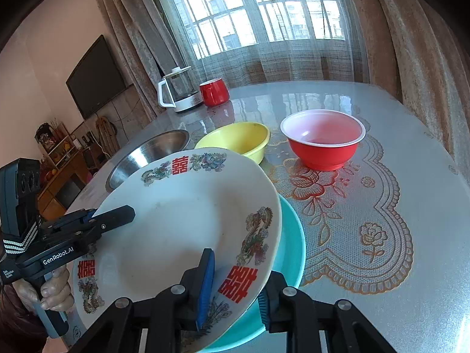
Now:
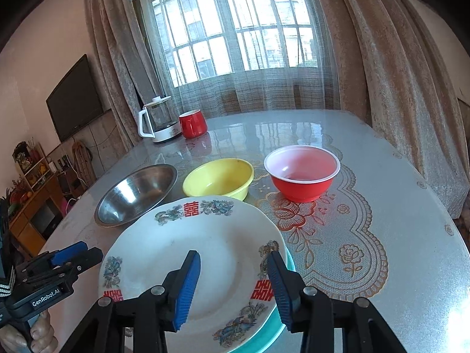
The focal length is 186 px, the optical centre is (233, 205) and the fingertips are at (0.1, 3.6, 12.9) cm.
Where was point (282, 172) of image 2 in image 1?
[302, 137]
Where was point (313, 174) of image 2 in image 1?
[335, 139]
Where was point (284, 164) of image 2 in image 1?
[304, 129]
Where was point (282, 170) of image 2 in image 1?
[301, 135]
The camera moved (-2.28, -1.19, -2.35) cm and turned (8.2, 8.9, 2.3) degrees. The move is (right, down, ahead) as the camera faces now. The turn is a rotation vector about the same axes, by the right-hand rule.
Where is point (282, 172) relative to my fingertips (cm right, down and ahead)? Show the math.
Same point in image 1: (302, 137)
Lens distortion: too large to triangulate
Depth: about 30.3 cm
Right of the camera: about 8.3 cm
Down from the camera: about -5.5 cm
Offset = (right, down, depth) - fingertips = (8.3, -5.5, 30.3) - (0.1, 3.6, 12.9) = (8.2, -9.1, 17.4) cm
Between the fingers? no
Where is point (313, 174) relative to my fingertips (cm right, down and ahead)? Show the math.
Same point in image 1: (335, 139)
Lens distortion: too large to triangulate
Depth: about 29.2 cm
Right of the camera: about 13.6 cm
Down from the camera: about -5.2 cm
Offset = (right, down, depth) - fingertips = (13.6, -5.2, 29.2) - (0.1, 3.6, 12.9) = (13.5, -8.8, 16.3) cm
Between the fingers? no
